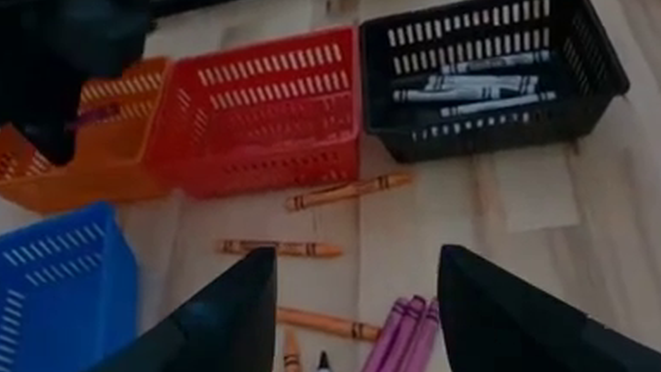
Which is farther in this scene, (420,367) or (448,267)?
(420,367)

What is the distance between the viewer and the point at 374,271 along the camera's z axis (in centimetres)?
35.4

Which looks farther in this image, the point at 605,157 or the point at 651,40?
the point at 651,40

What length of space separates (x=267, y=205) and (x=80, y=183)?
5.67 inches

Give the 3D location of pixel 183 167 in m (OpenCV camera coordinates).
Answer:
(-0.101, -0.013, 0.379)

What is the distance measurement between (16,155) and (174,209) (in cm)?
15.6

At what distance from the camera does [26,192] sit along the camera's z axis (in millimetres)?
426

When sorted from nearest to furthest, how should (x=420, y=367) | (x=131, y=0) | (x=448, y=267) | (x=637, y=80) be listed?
(x=448, y=267) < (x=420, y=367) < (x=131, y=0) < (x=637, y=80)

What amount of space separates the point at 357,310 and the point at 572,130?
0.583 feet

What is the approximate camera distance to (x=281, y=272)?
0.369 meters

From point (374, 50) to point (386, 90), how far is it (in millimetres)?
31

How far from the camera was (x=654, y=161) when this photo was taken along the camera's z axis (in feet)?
1.154

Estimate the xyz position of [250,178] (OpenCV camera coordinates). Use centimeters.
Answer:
(-5.6, -0.6, 39.1)

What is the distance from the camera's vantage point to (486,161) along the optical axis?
0.382 meters

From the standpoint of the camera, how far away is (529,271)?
32.9 cm

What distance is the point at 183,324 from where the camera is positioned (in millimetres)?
72

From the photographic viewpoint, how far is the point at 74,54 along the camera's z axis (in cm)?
34.1

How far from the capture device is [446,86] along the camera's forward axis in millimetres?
417

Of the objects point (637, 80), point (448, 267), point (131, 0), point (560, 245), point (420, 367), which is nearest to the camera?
point (448, 267)

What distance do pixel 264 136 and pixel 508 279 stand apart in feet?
1.210

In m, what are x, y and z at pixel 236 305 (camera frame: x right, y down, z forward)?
(-0.013, 0.017, 0.078)

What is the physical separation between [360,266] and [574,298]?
0.405 ft

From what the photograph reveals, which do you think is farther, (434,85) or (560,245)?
(434,85)
